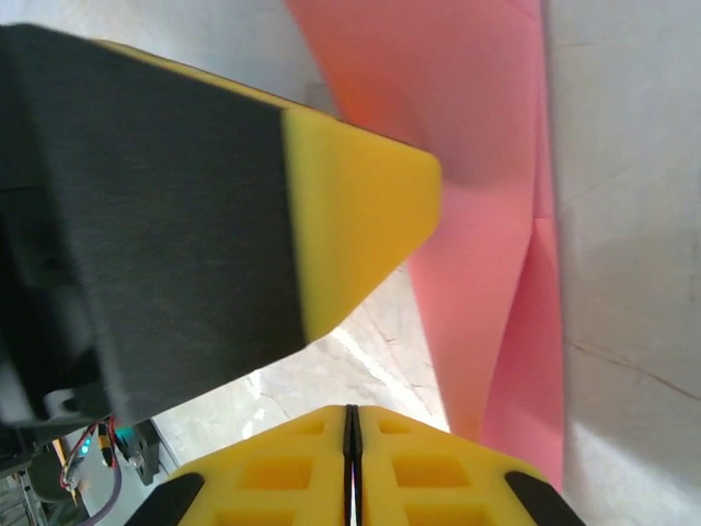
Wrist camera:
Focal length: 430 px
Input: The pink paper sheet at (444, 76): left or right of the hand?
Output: Right.
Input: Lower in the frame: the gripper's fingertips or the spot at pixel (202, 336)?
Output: The gripper's fingertips.
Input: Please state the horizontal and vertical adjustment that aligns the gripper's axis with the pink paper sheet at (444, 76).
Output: Right 2.0 cm; up 6.8 cm.
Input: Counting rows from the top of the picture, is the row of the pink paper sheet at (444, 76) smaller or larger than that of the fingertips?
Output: Smaller.
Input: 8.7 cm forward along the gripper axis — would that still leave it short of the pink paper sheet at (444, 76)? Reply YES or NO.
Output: NO.
